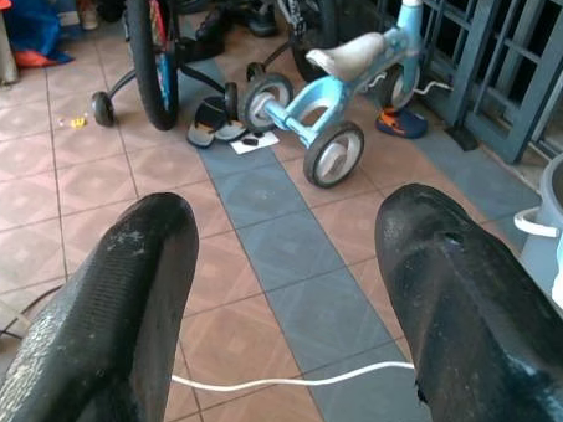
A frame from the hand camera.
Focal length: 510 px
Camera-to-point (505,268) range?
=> Point (505,268) has a depth from the camera of 0.07 m.
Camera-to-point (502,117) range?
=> Point (502,117) has a depth from the camera of 1.35 m.
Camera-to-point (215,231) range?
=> Point (215,231) has a depth from the camera of 1.14 m.
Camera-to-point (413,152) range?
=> Point (413,152) has a depth from the camera of 1.34 m.
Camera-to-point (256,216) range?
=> Point (256,216) has a depth from the camera of 1.18 m.
